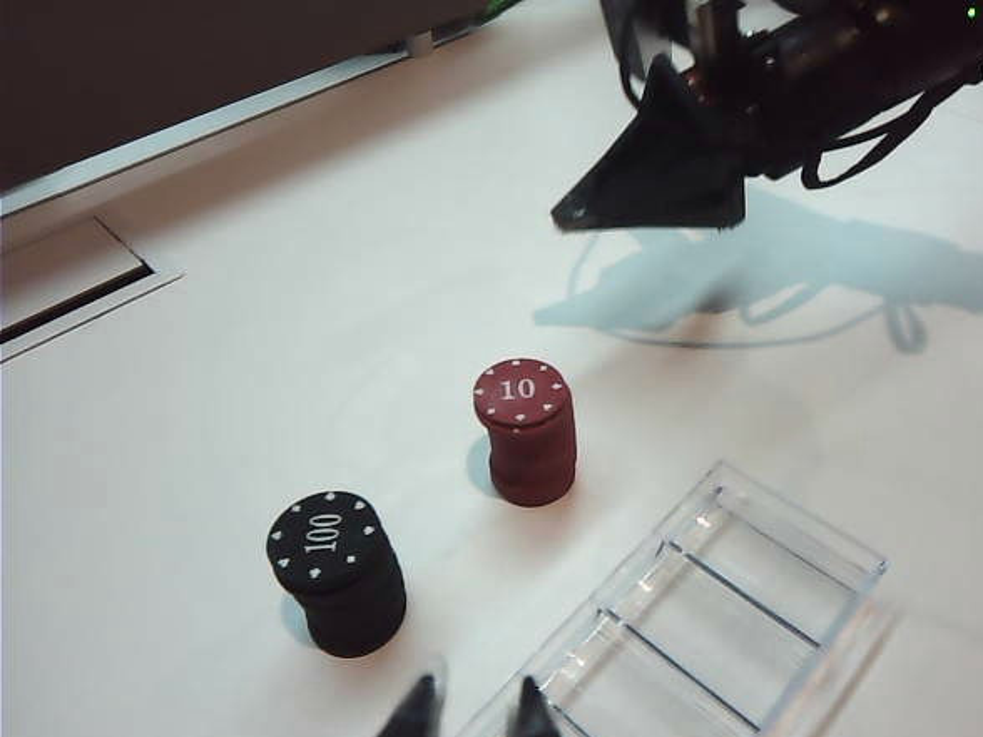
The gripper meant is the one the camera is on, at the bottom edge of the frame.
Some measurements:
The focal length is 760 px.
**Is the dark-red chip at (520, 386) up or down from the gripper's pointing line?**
down

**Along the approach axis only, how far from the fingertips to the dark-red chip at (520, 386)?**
approximately 8.5in

